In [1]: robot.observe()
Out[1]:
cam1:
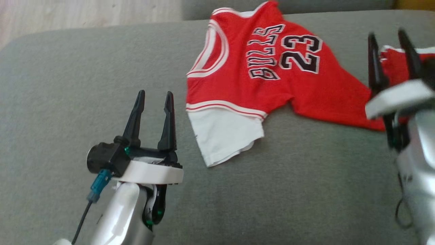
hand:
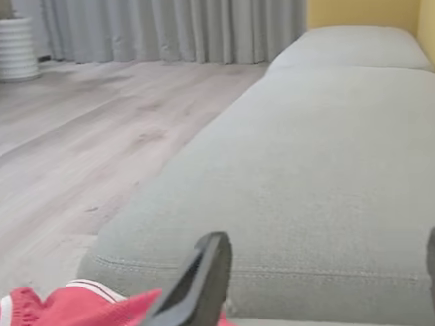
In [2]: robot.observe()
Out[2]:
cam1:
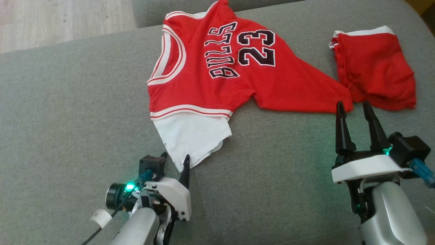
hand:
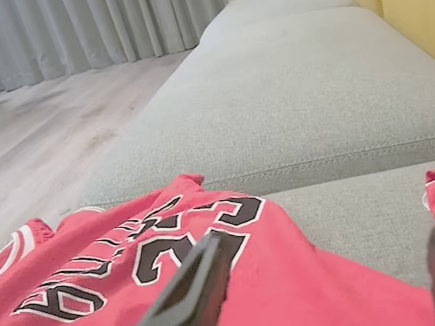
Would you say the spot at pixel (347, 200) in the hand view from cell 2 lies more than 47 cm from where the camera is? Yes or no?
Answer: no
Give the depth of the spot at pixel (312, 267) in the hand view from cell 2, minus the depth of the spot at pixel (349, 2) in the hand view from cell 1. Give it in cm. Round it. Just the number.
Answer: -225
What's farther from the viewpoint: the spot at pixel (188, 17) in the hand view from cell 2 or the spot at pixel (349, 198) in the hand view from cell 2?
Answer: spot at pixel (188, 17) in the hand view from cell 2
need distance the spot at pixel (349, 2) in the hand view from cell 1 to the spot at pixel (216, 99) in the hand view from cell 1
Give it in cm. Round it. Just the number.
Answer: 84
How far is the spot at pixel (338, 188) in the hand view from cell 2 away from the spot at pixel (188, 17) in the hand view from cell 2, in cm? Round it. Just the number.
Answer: 337
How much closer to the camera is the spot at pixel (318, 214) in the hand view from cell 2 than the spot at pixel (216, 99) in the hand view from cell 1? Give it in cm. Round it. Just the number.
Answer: 225
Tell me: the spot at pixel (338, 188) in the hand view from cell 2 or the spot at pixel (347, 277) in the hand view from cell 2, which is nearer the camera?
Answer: spot at pixel (347, 277) in the hand view from cell 2
